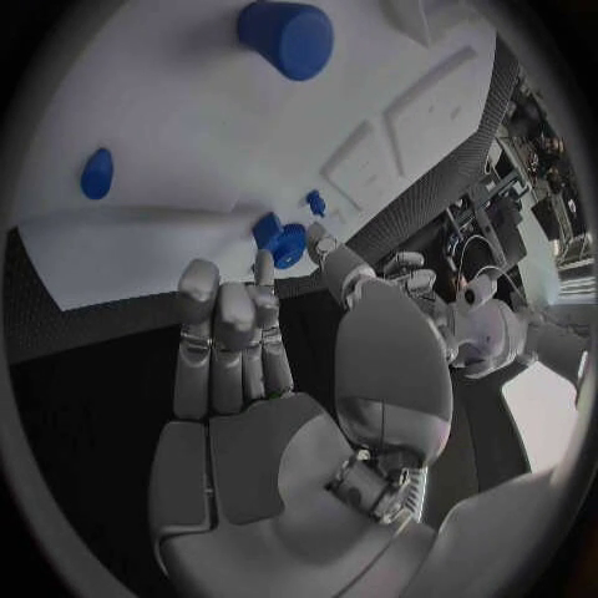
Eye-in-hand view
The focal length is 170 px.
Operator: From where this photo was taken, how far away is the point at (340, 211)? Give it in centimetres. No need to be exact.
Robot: 19 cm.
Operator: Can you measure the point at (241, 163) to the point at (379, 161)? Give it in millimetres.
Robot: 125 mm.
